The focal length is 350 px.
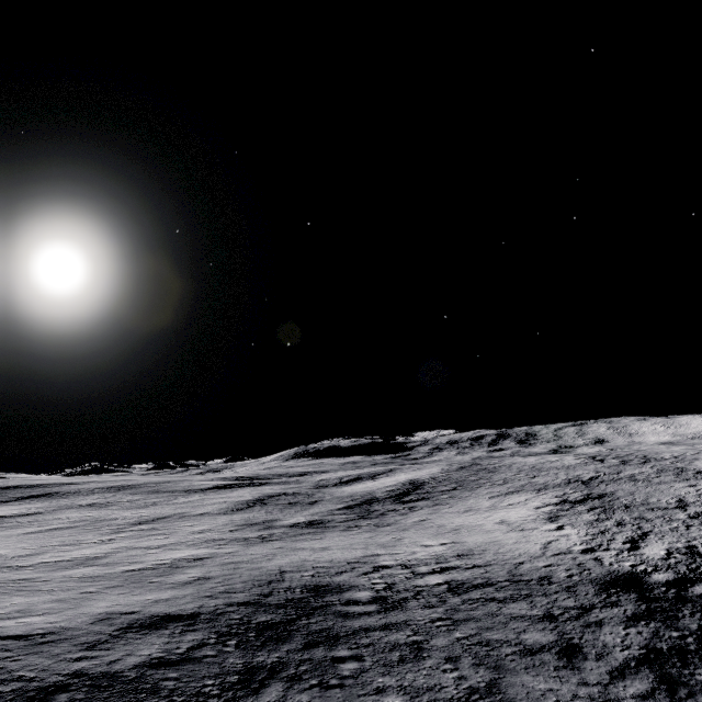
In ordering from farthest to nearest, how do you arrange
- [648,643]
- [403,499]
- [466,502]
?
[403,499] > [466,502] > [648,643]

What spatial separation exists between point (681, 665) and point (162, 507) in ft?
151

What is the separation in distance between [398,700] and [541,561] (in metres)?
12.7

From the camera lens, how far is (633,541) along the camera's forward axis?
1934 centimetres

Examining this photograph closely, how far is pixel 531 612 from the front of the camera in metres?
12.5

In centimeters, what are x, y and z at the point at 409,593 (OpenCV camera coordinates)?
(238, 986, 1424)

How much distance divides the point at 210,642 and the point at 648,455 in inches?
2499

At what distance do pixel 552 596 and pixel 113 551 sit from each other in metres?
23.7

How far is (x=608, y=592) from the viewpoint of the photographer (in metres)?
13.7

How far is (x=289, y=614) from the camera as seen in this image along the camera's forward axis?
41.1 feet

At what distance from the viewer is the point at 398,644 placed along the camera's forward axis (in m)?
10.6

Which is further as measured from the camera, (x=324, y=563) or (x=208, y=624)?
(x=324, y=563)

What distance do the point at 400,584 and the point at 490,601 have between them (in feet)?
12.3

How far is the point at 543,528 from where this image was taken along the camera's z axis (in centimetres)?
2361

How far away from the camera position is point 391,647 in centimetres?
1048

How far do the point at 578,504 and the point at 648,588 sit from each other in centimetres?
1869

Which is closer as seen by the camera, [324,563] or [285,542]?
[324,563]

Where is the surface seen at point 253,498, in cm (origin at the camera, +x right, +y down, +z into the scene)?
(-1238, 1882, 4478)

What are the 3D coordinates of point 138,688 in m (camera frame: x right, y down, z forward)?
(-5.07, 8.06, 8.39)

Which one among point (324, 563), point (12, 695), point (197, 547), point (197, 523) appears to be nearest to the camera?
point (12, 695)

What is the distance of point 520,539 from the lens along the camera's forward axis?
70.5 feet

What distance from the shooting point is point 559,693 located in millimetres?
8492

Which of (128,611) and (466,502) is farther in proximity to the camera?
(466,502)
